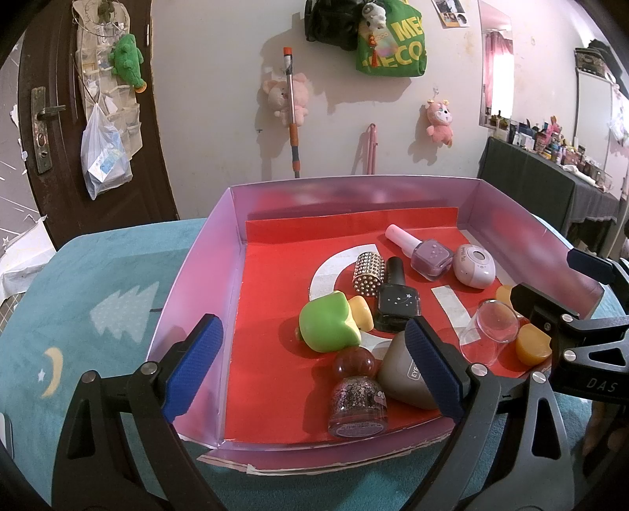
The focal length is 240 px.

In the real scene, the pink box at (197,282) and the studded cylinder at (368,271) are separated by 129mm, point to point.
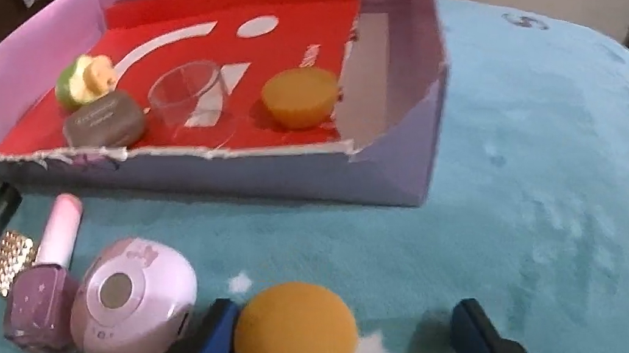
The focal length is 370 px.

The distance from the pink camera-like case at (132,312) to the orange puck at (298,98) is 122mm.
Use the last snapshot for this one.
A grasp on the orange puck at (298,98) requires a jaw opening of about 38mm.
